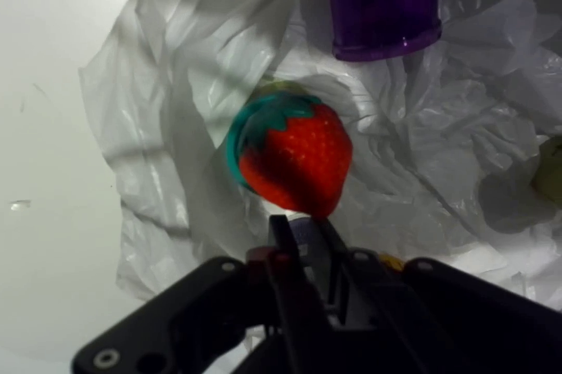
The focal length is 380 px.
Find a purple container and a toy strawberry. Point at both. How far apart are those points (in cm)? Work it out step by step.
Purple container: pixel (385, 28), depth ≈ 15.9 cm
Toy strawberry: pixel (304, 156), depth ≈ 13.8 cm
Offset in the image plane ≈ 6.7 cm
Depth offset = 15.9 − 13.8 = 2.1 cm
Straight-line distance = √(offset in the image plane² + depth offset²) = √(6.7² + 2.1²) = 7.0 cm
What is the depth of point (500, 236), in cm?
23.5
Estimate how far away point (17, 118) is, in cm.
23.3
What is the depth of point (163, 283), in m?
0.17
